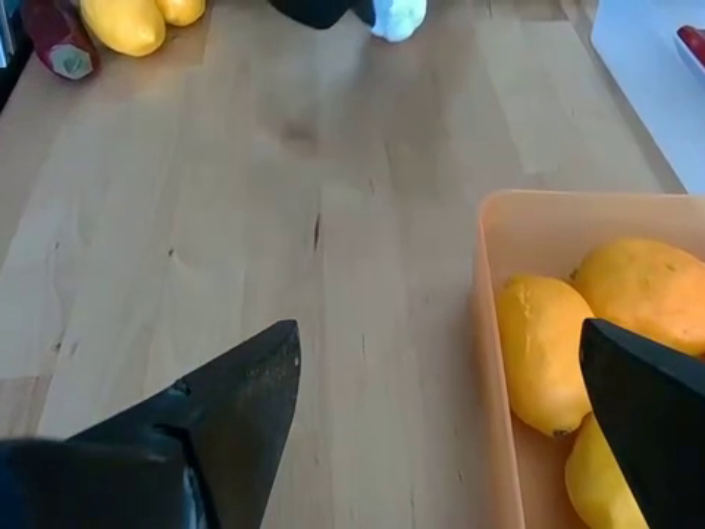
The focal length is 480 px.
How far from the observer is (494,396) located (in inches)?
8.53

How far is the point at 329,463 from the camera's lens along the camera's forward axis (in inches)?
9.01

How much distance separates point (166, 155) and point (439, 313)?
225 mm

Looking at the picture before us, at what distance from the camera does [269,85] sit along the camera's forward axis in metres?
0.393

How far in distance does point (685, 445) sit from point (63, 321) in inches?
11.74

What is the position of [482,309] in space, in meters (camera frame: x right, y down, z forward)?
(0.066, 0.023, 0.237)

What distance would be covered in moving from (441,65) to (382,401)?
0.294 metres

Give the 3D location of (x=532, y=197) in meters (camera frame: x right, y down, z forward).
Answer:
(0.090, -0.033, 0.230)

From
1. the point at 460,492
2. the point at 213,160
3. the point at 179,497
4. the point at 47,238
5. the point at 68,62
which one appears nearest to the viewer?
the point at 179,497

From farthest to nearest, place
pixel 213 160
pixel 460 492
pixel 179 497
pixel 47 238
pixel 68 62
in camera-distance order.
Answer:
pixel 68 62, pixel 213 160, pixel 47 238, pixel 460 492, pixel 179 497

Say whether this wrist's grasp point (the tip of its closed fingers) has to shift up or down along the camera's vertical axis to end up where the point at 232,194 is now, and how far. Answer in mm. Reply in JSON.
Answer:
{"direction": "up", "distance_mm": 65}

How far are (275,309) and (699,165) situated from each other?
0.955ft

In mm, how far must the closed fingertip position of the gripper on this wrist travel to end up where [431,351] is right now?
154

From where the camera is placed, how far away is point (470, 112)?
0.366m

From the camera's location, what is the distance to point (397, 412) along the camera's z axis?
0.241 meters

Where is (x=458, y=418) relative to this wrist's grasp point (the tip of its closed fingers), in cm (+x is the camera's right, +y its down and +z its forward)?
(3.4, 5.9, 12.9)

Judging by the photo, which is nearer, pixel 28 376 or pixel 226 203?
pixel 28 376

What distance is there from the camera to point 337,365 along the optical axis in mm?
256

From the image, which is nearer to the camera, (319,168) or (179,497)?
(179,497)

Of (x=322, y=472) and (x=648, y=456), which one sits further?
(x=322, y=472)

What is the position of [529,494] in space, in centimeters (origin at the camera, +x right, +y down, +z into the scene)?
(8.2, 10.7, 21.4)

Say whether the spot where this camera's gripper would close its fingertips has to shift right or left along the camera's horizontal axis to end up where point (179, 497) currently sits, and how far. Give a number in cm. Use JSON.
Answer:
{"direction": "left", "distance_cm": 4.2}

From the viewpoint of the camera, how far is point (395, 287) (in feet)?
0.922

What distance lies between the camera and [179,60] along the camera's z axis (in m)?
0.416

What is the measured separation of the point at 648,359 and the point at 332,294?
212 mm

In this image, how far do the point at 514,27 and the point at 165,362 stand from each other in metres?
0.409

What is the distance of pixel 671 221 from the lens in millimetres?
236
